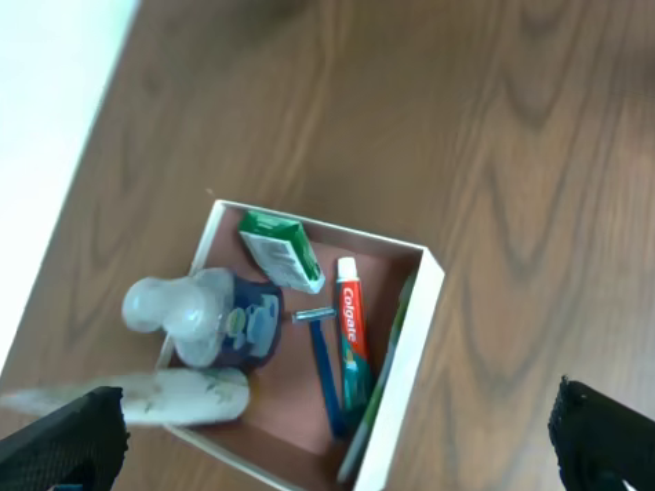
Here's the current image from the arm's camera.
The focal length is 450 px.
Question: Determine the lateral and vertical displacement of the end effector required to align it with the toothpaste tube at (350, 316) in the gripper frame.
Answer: It's 20 mm to the right and 156 mm down.

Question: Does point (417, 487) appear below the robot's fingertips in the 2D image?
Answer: Yes.

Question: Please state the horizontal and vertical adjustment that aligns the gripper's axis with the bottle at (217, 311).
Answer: The alignment correction needed for the bottle at (217, 311) in the tool frame is 85 mm to the left and 122 mm down.

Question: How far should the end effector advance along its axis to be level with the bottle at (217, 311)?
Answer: Around 217 mm to go.

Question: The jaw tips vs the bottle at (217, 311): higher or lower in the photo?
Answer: In the photo, the jaw tips appear lower than the bottle at (217, 311).

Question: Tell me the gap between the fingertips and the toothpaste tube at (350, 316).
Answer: 304 mm.

